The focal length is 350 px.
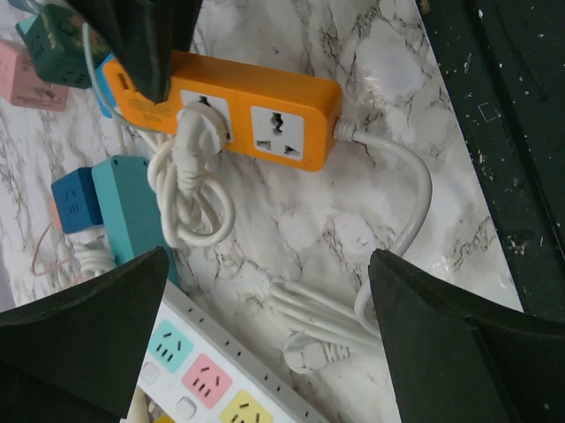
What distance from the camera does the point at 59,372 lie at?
3.11 inches

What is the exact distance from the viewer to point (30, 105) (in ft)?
1.34

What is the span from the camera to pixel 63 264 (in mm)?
487

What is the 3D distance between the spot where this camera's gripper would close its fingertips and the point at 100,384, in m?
0.08

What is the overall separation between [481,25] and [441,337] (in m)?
0.21

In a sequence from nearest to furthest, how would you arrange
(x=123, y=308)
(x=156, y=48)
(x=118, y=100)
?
(x=123, y=308), (x=156, y=48), (x=118, y=100)

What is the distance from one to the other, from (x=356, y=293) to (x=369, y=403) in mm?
92

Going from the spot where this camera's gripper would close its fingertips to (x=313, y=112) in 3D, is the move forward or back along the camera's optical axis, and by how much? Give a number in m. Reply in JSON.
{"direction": "forward", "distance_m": 0.040}

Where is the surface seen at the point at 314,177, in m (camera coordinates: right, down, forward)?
(0.024, -0.031, 0.279)

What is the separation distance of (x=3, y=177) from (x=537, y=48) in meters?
0.69

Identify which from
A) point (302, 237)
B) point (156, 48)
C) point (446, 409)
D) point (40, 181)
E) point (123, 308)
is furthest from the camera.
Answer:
point (40, 181)

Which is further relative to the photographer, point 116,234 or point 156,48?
point 116,234

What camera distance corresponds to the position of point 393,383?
0.12 m

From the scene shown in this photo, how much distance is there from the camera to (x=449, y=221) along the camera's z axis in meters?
0.23

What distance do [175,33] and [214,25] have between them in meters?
0.10

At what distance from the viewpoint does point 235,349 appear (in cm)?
28.6

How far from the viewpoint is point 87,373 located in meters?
0.09

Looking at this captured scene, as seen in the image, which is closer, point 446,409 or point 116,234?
point 446,409

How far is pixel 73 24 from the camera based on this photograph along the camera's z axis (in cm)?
35.3

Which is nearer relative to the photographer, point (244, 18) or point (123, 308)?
point (123, 308)

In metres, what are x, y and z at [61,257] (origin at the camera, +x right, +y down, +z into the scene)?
(-0.318, 0.060, 0.488)

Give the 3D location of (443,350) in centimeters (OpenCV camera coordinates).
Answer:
(3.8, 3.3, 8.3)

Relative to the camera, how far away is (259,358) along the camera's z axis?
330 mm

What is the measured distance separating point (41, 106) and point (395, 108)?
0.42 metres

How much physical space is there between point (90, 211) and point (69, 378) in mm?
295

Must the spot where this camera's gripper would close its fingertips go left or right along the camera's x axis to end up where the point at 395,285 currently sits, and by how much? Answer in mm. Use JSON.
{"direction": "right", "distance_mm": 44}

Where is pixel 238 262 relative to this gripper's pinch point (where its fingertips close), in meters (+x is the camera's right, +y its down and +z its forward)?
(-0.037, 0.025, 0.179)
